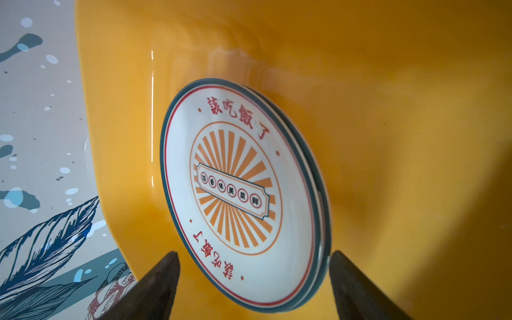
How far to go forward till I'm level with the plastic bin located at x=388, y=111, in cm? Approx. 2.9 cm.
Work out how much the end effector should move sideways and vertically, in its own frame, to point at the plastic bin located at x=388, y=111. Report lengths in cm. Right by 6.9 cm, then up by 6.6 cm.
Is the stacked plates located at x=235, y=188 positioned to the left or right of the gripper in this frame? Left.
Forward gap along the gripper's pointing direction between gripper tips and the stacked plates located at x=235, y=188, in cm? Approx. 6.1 cm.
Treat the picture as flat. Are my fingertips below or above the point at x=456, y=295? Above.
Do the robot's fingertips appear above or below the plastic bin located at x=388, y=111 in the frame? Below.
